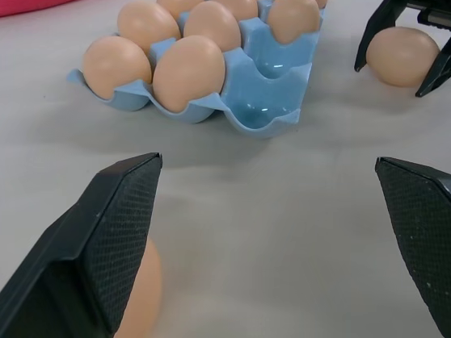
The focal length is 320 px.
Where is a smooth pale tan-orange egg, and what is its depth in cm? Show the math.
Pixel: (115, 61)
Endpoints: (84, 76), (144, 53)
Size in pixels = √((144 − 84)² + (76 − 53)²) = 64 px
True size ≈ 3.5 cm
Distance from the camera = focal length × true size ÷ size in pixels = 320 × 3.5 ÷ 64 = 17.5 cm
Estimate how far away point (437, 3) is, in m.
0.226
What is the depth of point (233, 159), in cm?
17.7
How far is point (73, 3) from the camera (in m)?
0.339
